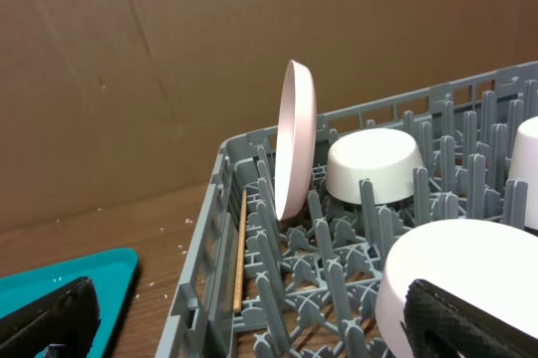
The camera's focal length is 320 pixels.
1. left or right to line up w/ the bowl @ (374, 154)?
With respect to the fingers, the bowl @ (374, 154) is located on the right.
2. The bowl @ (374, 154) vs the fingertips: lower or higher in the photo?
The bowl @ (374, 154) is higher in the photo.
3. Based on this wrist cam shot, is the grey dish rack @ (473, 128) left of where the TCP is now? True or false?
false
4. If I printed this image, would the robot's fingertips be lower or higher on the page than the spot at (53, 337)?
In the image, the robot's fingertips appear higher than the spot at (53, 337).
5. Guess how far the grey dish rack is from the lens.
Along the camera's viewing axis, the grey dish rack is 0.416 m out.
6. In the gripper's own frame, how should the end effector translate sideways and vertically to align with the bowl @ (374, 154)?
In the end effector's frame, pointing the fingers straight at the bowl @ (374, 154) calls for a shift of 0.135 m to the right and 0.054 m down.
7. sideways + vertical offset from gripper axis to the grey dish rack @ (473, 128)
Aligning the claw with the grey dish rack @ (473, 128) in the tool frame takes 0.288 m to the right and 0.043 m down.
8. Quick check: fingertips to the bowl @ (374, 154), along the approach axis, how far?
The approach-axis offset between the TCP and the bowl @ (374, 154) is 0.264 m.
